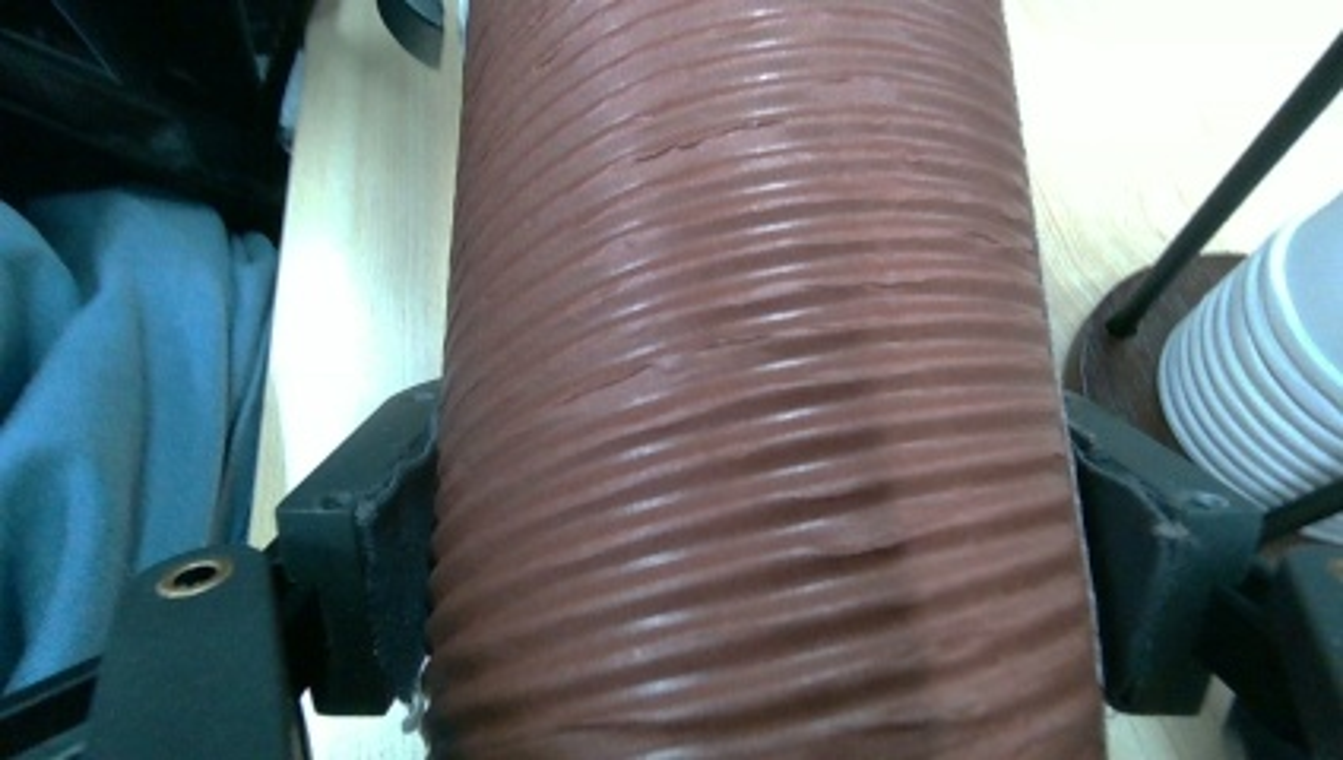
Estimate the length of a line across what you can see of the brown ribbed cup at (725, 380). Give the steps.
Real size ≈ 6.0 cm
Opposite edges: (448, 380), (1053, 380)
Size in pixels = 1053 - 448 = 605 px
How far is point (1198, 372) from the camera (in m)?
0.174
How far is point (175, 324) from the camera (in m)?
0.210
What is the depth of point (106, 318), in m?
0.191
